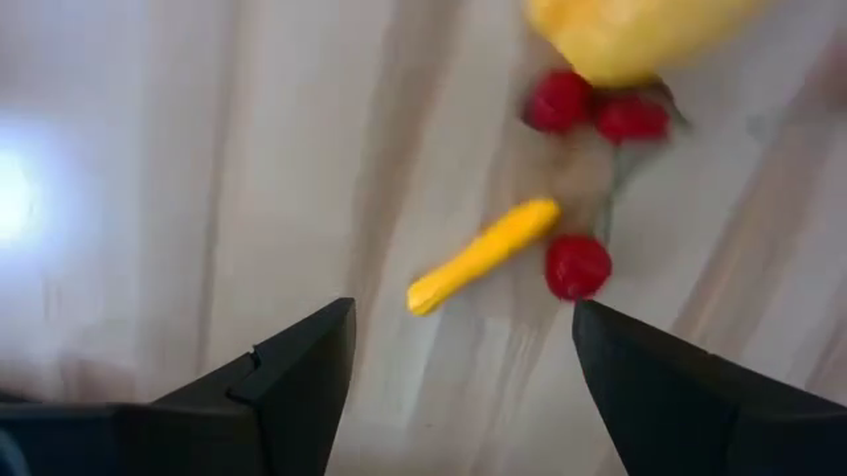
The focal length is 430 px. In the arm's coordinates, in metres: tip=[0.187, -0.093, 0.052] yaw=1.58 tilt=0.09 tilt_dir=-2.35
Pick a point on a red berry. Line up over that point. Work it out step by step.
Red berry: pixel (577, 267)
Going straight down, the gripper lands at: (463, 256)
Offset right in the image ≈ 0.038 m
Offset up in the image ≈ 0.001 m
Image right, in the arm's axes = (cos(yaw), sin(yaw)) = (cos(1.58), sin(1.58)) = (-0.009, 1.000)
Image up, in the arm's axes = (-sin(yaw), cos(yaw)) = (-1.000, -0.009)
Move = offset right × image right + offset up × image up = 0.038 × (-0.009, 1.000) + 0.001 × (-1.000, -0.009) = (-0.001, 0.038) m
New position = tip + move = (0.187, -0.093) + (-0.001, 0.038) = (0.186, -0.055) m
Distance to move = √((-0.001)² + 0.038²) = 0.038 m
Lined up before moving (within 0.02 m)? 0.038 ≥ 0.02, so no
